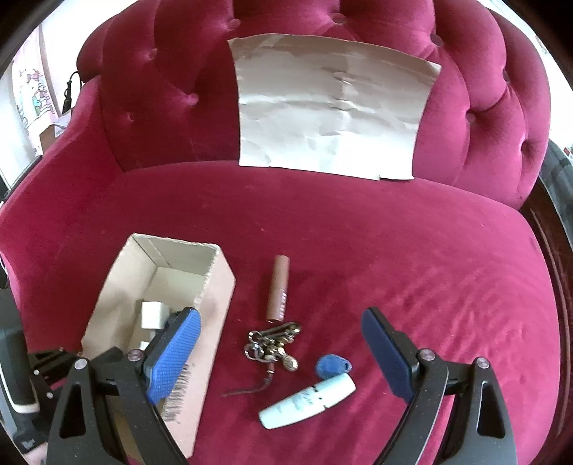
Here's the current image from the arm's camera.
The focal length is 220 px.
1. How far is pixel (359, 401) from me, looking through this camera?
16.3 cm
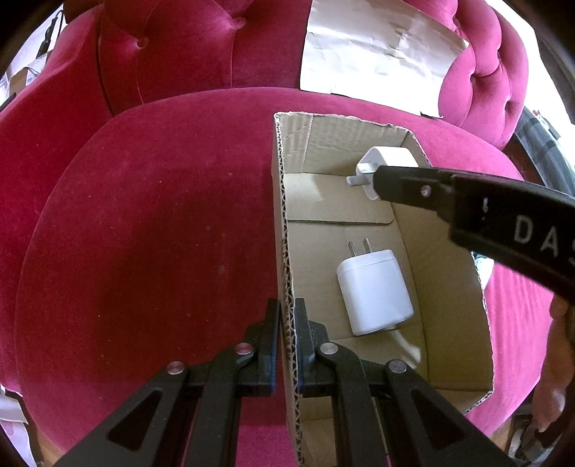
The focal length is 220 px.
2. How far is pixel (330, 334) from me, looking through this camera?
13.8 cm
